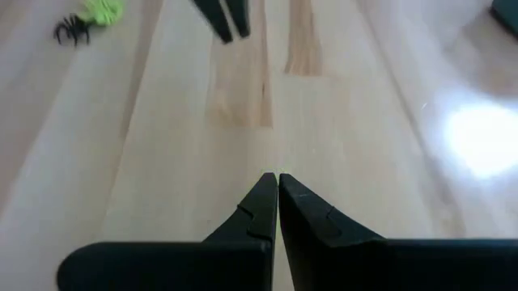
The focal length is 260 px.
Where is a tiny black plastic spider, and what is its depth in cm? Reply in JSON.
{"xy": [76, 27], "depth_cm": 18.9}
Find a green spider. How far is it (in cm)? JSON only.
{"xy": [101, 14], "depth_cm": 19.8}
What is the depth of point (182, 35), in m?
0.20
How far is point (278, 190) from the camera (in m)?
0.09
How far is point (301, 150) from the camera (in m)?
0.16
